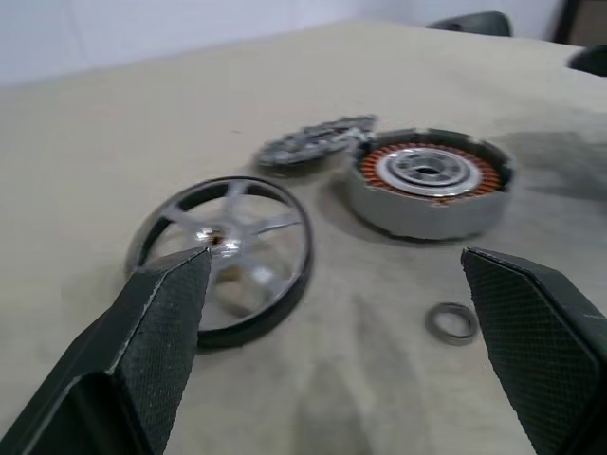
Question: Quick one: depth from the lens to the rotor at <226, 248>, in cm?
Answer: 15.1 centimetres

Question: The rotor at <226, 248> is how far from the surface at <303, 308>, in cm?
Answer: 4.3 centimetres

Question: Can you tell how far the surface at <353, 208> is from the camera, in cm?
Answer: 22.3 centimetres

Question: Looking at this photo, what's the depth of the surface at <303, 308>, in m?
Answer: 0.163 metres

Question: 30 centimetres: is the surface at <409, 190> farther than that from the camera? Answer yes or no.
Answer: no

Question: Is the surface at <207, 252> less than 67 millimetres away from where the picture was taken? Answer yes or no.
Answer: no

